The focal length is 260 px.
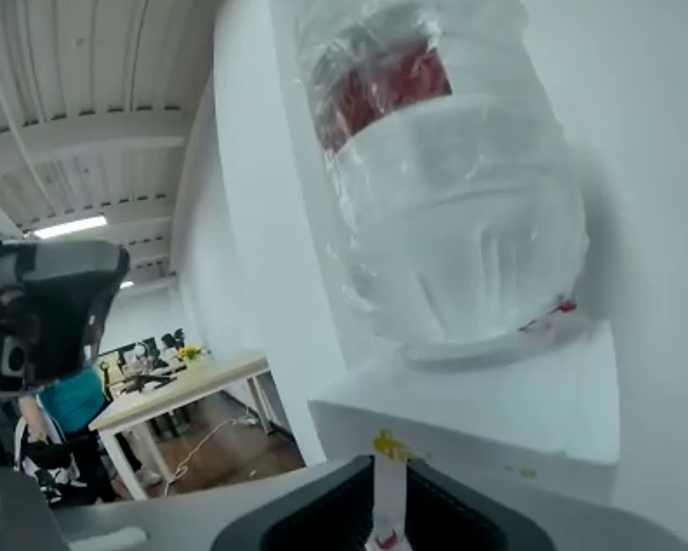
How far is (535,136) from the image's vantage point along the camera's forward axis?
15.7 cm

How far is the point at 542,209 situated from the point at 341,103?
7.99 inches

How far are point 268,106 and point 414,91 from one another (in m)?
0.649

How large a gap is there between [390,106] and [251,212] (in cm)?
73.9

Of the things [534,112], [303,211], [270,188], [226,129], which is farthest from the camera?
[226,129]

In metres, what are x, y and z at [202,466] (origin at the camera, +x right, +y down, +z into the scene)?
(-1.262, 1.494, 1.750)

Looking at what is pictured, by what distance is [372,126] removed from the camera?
21.2 centimetres

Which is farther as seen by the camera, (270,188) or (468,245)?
(270,188)

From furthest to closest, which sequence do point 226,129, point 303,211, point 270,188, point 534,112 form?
point 226,129 > point 270,188 > point 303,211 > point 534,112

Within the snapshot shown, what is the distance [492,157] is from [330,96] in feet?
0.580

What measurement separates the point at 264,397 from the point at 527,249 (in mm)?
2239

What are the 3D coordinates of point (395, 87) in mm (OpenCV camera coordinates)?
(34, -149, 190)

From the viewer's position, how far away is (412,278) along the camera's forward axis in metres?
0.222

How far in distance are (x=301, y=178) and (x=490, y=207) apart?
1.648ft

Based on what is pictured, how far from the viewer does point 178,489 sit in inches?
59.72

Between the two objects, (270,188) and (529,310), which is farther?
(270,188)

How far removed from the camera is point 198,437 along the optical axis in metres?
2.343

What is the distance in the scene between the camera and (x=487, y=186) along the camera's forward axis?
0.170 m

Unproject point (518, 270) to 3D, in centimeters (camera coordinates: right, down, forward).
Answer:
(13.5, -0.9, 17.8)

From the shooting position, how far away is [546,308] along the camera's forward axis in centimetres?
17.5

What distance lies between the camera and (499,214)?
0.171 m

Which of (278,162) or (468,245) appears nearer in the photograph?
(468,245)

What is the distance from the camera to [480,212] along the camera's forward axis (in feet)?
0.579
